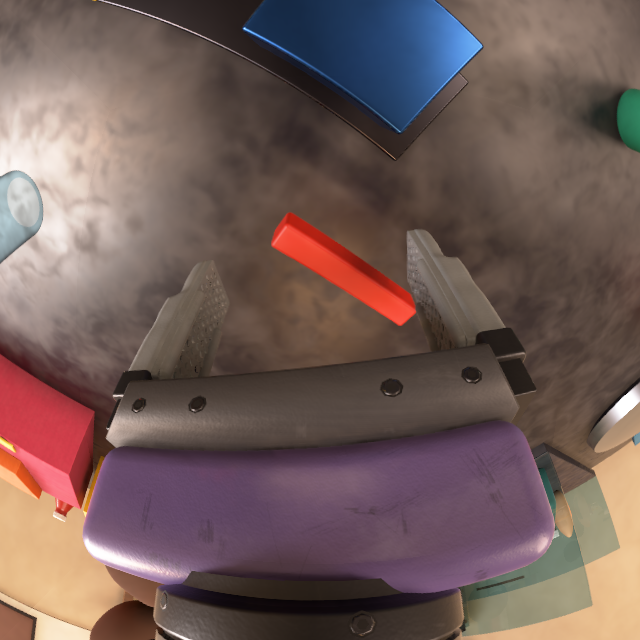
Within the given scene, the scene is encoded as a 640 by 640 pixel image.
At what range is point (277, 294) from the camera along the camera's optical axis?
25.9 cm

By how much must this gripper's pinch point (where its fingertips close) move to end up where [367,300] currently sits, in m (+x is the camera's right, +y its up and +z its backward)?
(0.030, -0.015, -0.016)

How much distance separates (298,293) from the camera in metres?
0.259

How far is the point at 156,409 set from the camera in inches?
2.58

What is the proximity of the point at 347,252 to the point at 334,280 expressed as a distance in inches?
0.68

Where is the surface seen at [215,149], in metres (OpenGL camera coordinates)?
(-0.071, 0.115, -0.180)

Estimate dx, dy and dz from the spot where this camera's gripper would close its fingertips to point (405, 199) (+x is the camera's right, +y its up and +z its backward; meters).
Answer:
(0.065, 0.061, -0.055)

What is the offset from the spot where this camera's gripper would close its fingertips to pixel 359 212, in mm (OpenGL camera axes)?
(32, 51, -62)

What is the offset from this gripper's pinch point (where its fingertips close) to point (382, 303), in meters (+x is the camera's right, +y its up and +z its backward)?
(0.039, -0.017, -0.018)

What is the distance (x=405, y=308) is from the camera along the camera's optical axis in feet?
0.562

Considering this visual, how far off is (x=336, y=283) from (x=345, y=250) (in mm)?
19

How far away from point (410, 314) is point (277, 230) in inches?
3.46

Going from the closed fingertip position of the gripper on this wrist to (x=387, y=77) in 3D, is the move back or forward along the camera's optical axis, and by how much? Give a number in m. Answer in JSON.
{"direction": "back", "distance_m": 0.058}

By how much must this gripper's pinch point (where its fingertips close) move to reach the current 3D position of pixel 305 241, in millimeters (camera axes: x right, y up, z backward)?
(-3, 11, 7)

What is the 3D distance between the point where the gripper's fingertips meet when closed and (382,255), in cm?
10.3

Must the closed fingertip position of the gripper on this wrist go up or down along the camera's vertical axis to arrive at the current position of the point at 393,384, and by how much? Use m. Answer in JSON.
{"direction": "down", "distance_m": 0.039}

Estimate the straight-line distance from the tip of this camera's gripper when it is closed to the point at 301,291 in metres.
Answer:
0.107

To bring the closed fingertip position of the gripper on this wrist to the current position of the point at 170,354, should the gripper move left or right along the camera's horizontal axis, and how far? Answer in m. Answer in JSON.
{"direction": "left", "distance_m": 0.047}

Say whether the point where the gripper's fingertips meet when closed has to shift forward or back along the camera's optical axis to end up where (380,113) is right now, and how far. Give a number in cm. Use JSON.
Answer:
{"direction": "back", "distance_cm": 4.7}

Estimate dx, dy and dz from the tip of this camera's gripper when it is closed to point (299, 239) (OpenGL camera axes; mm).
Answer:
(-6, 12, 8)
